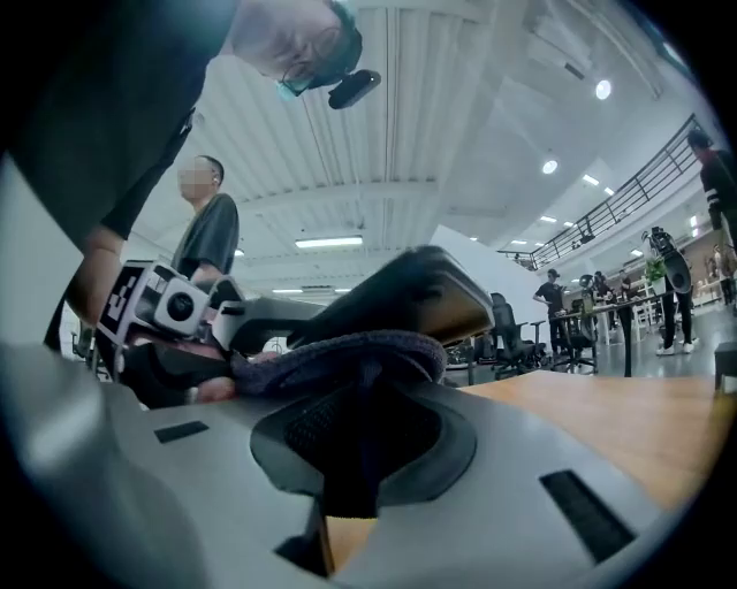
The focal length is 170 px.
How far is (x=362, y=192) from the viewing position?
2.054 meters

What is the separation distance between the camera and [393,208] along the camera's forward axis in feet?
8.582

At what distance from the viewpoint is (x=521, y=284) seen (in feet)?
12.396

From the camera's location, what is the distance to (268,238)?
3210mm

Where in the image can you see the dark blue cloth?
(344, 356)

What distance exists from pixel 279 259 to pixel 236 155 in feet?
9.128

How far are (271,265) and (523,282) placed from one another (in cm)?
676.2

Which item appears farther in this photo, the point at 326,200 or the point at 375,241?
the point at 375,241

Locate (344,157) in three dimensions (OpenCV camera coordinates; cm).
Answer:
(-27.9, -154.3, 170.2)

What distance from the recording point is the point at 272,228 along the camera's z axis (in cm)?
290.2

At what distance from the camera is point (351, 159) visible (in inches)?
68.31

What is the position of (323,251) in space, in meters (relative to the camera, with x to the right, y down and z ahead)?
(-1.068, -0.913, 3.896)

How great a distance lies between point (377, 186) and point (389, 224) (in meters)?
1.025

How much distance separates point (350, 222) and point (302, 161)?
4.457ft

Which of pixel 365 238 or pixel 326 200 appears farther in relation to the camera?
pixel 365 238

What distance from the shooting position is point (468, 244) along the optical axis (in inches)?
158.93

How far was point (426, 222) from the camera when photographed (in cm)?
260.4

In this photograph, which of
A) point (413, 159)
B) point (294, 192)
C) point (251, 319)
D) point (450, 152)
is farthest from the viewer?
point (294, 192)
